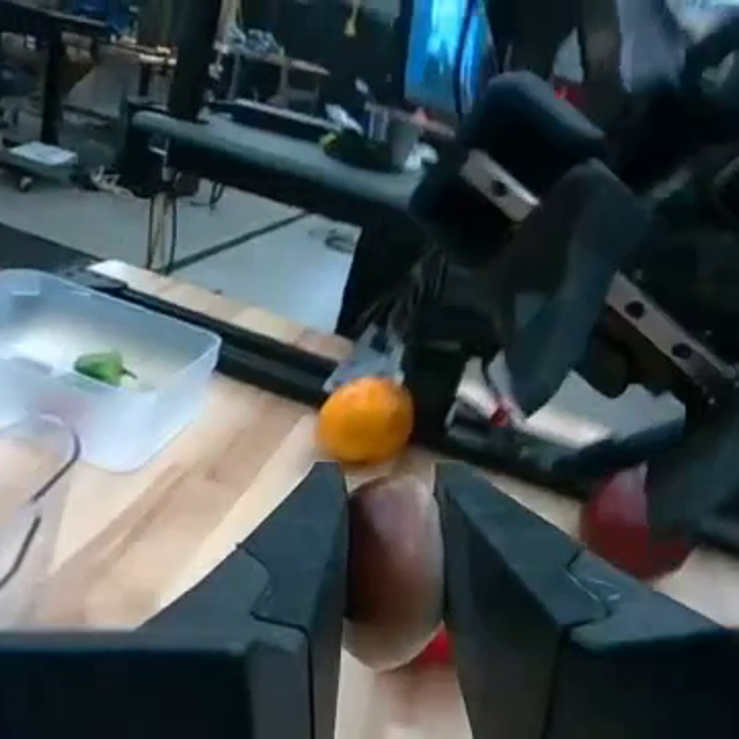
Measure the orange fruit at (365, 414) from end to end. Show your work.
Physical size ≈ 6.5 cm
Opposite edges: (365, 378), (365, 462)
Size in the image = 462 - 378 = 84 px
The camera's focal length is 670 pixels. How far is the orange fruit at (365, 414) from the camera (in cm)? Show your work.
Depth = focal length × physical size / size in the image = 670 × 6.5 / 84 = 51.8 cm
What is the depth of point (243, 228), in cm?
412.8
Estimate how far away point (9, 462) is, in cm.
42.4
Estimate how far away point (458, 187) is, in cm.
22.8
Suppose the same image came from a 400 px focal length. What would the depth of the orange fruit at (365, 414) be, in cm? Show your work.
Depth = focal length × physical size / size in the image = 400 × 6.5 / 84 = 31.0 cm
